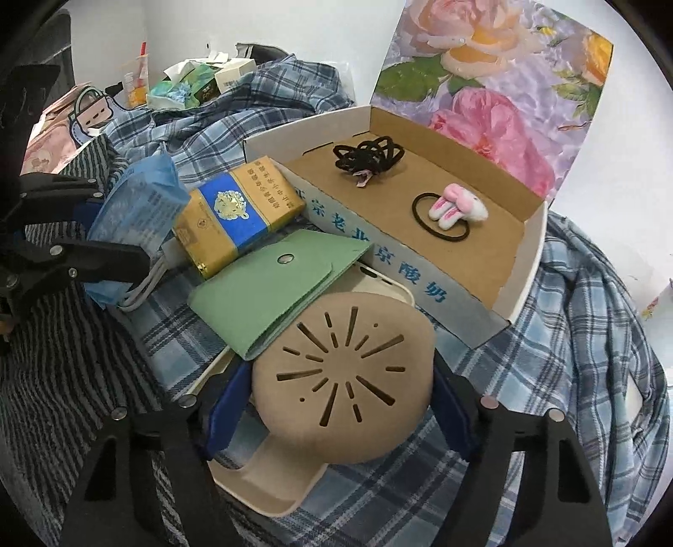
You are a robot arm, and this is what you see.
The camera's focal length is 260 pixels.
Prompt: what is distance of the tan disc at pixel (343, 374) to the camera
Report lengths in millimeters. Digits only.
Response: 95

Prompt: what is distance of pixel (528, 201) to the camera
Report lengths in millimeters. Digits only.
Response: 202

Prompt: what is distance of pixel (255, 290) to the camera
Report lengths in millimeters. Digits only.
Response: 124

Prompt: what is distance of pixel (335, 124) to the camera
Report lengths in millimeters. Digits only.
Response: 253

